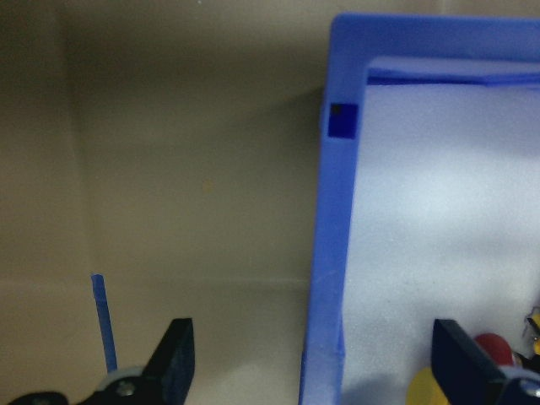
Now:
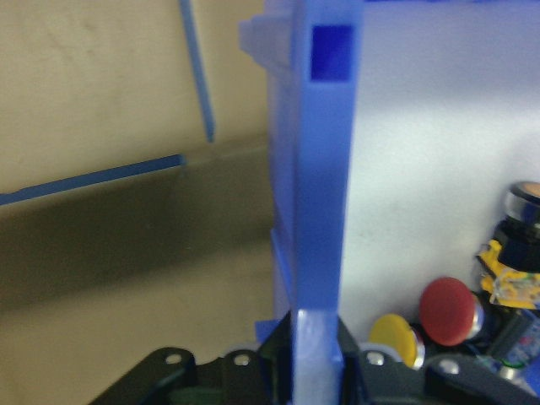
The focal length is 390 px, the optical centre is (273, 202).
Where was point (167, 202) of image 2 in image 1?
out of view
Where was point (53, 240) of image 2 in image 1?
out of view
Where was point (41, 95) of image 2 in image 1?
out of view
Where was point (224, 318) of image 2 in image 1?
out of view
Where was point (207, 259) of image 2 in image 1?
out of view
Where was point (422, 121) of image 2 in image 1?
out of view
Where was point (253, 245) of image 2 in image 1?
out of view
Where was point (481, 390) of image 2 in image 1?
on the gripper
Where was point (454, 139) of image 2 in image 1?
out of view
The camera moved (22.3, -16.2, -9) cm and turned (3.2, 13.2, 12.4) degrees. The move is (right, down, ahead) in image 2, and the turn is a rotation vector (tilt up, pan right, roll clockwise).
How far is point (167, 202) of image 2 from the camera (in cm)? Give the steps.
Same point in image 1: out of view, so can't triangulate
Estimated depth: about 34.5 cm
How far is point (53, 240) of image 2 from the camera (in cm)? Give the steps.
Same point in image 1: out of view, so can't triangulate
Estimated depth: about 33.7 cm
